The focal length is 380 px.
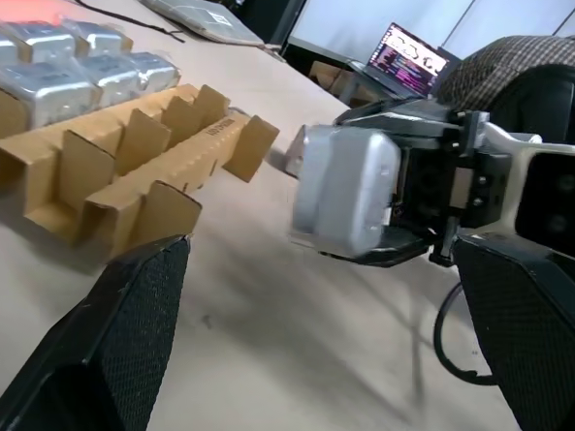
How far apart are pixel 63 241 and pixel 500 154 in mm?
199

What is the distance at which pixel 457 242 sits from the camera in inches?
4.12

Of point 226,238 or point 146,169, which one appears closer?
point 146,169

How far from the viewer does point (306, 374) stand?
0.596 ft

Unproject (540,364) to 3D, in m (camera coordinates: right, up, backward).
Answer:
(0.045, -0.027, -0.067)

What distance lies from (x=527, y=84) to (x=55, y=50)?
0.931 feet

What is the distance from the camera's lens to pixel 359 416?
177 millimetres

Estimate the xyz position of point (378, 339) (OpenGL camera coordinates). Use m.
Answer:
(0.055, -0.075, -0.228)

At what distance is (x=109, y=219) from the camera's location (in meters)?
0.171

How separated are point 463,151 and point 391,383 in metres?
0.126

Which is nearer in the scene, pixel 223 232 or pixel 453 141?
pixel 453 141

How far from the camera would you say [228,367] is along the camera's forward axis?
165 millimetres

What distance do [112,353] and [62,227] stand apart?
136mm

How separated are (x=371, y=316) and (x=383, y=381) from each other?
47 mm

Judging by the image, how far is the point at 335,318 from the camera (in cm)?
22.4

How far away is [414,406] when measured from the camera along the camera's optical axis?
0.652 ft

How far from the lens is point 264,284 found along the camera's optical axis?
0.219 meters

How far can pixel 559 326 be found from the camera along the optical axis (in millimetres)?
63

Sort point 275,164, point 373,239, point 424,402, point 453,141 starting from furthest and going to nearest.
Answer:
point 275,164
point 424,402
point 453,141
point 373,239

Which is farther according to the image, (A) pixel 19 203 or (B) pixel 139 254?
(A) pixel 19 203

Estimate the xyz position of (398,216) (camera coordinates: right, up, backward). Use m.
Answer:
(0.053, -0.001, -0.185)

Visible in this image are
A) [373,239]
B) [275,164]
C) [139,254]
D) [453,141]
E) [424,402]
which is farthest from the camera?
[275,164]

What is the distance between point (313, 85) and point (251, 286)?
562 millimetres
